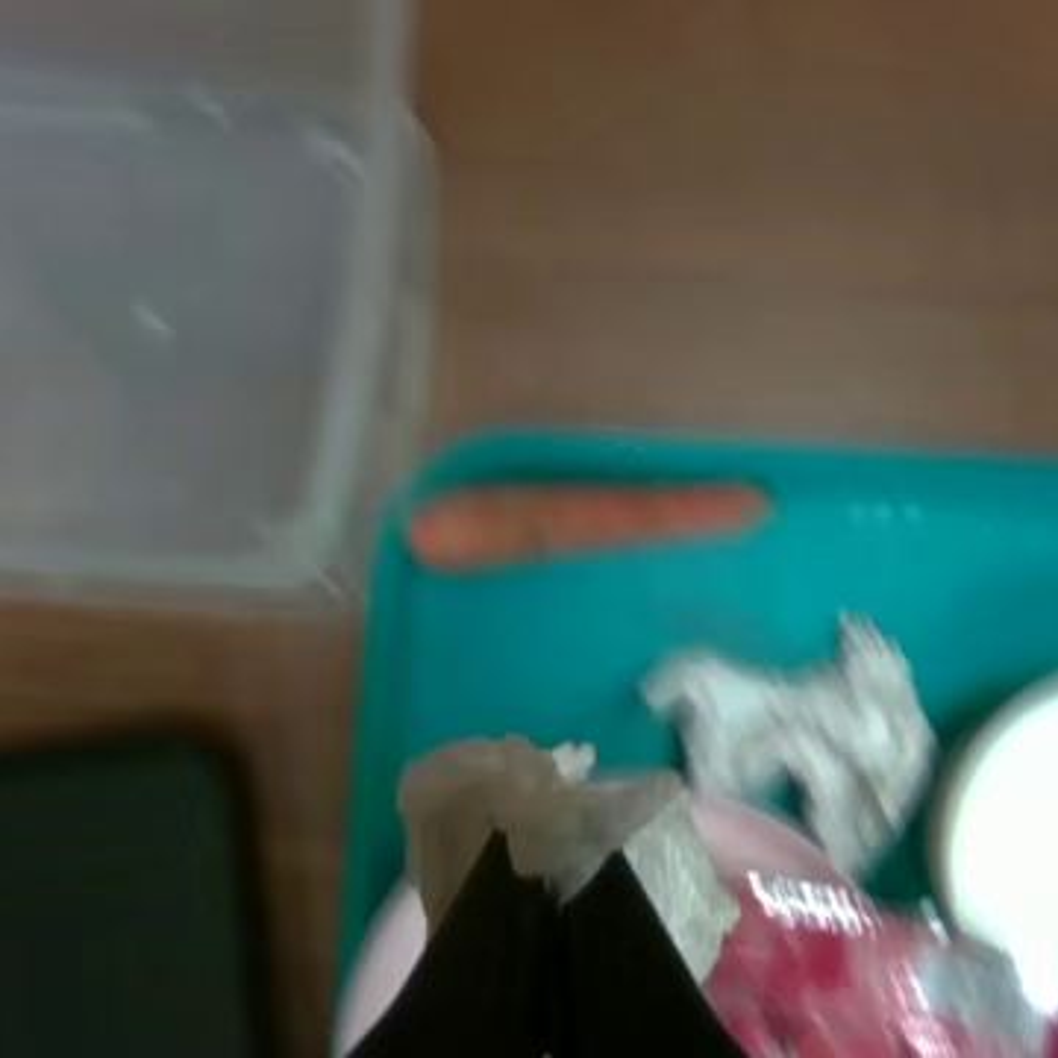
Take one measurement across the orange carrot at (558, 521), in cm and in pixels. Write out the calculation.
Physical size ~ 12.2 cm
Edge pixels: (409, 534), (769, 504)
Apparent size = sqrt((769 - 409)**2 + (534 - 504)**2) = 361 px
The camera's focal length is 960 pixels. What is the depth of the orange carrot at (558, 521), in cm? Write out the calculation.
Depth = focal length * physical size / apparent size = 960 * 12.2 / 361 = 32.4 cm
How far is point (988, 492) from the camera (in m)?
0.330
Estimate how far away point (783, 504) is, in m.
0.334
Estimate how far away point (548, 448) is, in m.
0.323
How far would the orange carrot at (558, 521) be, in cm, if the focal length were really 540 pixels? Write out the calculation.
Depth = focal length * physical size / apparent size = 540 * 12.2 / 361 = 18.2 cm
